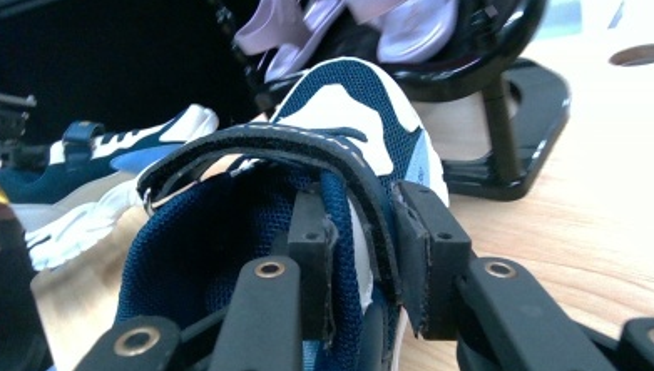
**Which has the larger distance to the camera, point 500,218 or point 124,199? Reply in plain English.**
It would be point 124,199.

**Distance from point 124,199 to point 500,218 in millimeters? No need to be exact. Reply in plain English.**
I'd say 329 mm.

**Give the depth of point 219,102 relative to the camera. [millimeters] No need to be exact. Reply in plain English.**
Approximately 1319 mm.

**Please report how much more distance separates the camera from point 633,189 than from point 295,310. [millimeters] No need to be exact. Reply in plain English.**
160 mm more distance.

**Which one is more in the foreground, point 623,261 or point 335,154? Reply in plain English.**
That would be point 335,154.

